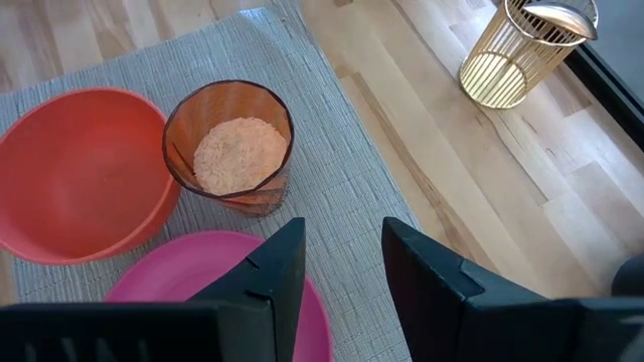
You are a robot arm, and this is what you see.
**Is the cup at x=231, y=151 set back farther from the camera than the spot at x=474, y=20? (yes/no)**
no

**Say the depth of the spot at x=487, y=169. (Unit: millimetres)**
Roughly 336 millimetres.

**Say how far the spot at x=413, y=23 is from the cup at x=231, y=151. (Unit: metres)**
Just about 0.291 metres.

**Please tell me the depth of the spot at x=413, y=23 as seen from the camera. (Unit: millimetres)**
Close to 400 millimetres.

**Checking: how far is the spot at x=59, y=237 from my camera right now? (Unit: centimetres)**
About 27.1 centimetres from the camera.

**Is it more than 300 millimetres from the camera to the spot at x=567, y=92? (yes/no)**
yes

